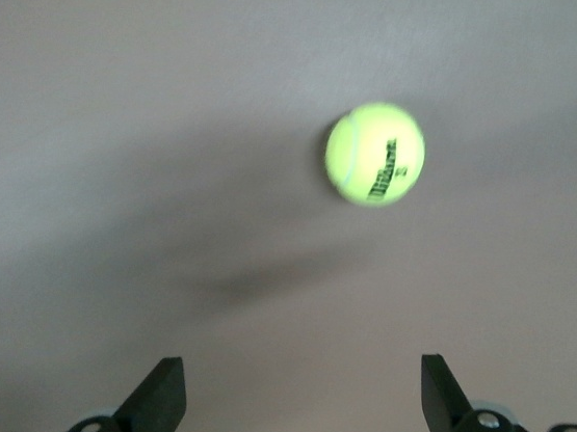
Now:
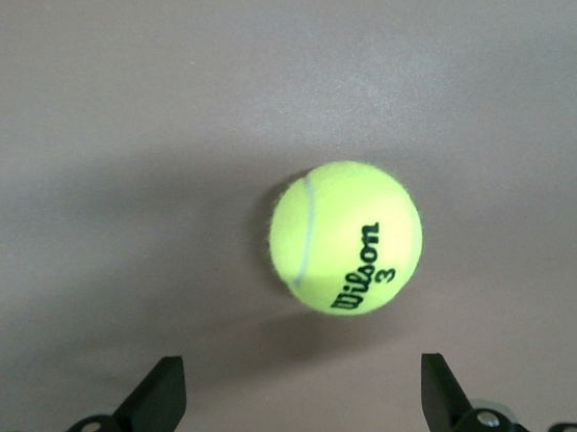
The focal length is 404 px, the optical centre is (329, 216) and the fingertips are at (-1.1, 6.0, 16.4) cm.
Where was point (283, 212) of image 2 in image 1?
[335, 139]
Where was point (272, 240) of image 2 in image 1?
[329, 159]
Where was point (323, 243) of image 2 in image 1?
[363, 153]
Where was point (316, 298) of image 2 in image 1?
[359, 189]
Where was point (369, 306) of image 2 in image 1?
[390, 197]
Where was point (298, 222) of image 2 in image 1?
[346, 143]
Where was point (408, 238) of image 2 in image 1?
[415, 148]
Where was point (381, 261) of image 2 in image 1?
[398, 162]
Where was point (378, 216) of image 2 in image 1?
[397, 134]
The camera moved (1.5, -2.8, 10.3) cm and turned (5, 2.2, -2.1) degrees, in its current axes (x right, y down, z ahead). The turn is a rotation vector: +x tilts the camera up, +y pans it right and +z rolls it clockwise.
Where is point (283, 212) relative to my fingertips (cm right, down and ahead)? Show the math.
Match in image 1: (335, 139)
Lens distortion: small
Without the rotation = (335, 139) rotated by (-5, -2.2, 2.1) degrees = (322, 175)
Disparity in x = 322 − 283 = 39 px
Pixels from centre = 322 − 329 = -7 px
Depth = (focal length × move right − pixels from centre × move ahead) / disparity = (404 × 1.5 − (-7) × 10.3) / 39 = (606 − (-72.1)) / 39 = 678.1 / 39 = 17.4 cm
Right of the camera = (x − centre x) × depth / focal length = (283 − 329) × 17.4 / 404 = -2.0 cm
Down from the camera = (y − centre y) × depth / focal length = (212 − 216) × 17.4 / 404 = -0.2 cm
From the fingertips = (right, down, depth) − fingertips = (-2.0, -0.2, 17.4) − (-1.1, 6.0, 16.4) = (-0.9, -6.2, 1.0) cm
Would the fingertips close on that exact spot? no
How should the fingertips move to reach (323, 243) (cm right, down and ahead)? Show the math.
Match in image 1: (363, 153)
Lens distortion: small
Without the rotation = (363, 153) rotated by (-5, -2.2, 2.1) degrees = (349, 190)
Disparity in y = 190 − 243 = -53 px
Pixels from centre = 190 − 216 = -26 px
Depth = (focal length × move down − pixels from centre × move ahead) / disparity = (404 × (-2.8) − (-26) × 10.3) / (-53) = (-1131.2 − (-267.8)) / (-53) = -863.4 / (-53) = 16.3 cm
Right of the camera = (x − centre x) × depth / focal length = (323 − 329) × 16.3 / 404 = -0.2 cm
Down from the camera = (y − centre y) × depth / focal length = (243 − 216) × 16.3 / 404 = 1.1 cm
From the fingertips = (right, down, depth) − fingertips = (-0.2, 1.1, 16.3) − (-1.1, 6.0, 16.4) = (0.9, -4.9, -0.1) cm
Would the fingertips close on that exact spot? no
